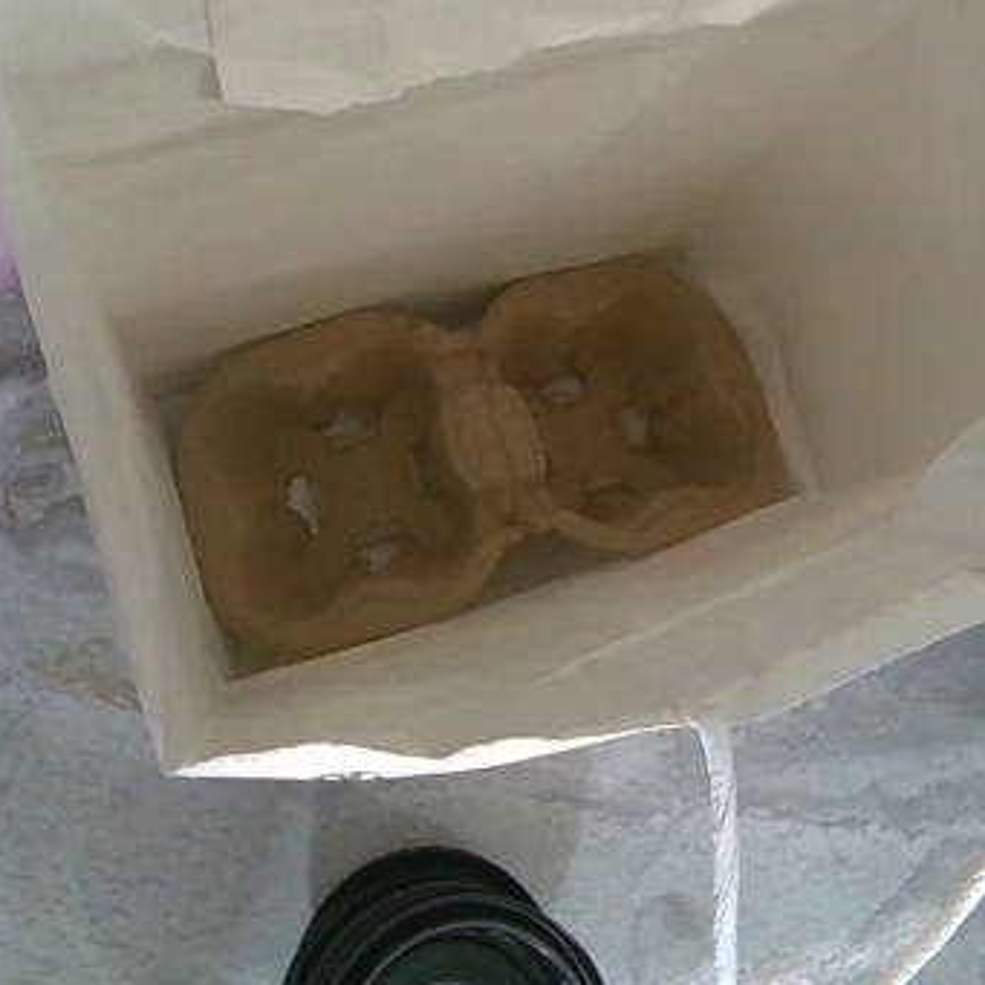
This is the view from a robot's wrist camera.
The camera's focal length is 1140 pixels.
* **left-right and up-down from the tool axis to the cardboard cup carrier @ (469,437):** 1.3 cm left / 10.8 cm down
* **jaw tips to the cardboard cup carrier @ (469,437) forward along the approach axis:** 25.6 cm
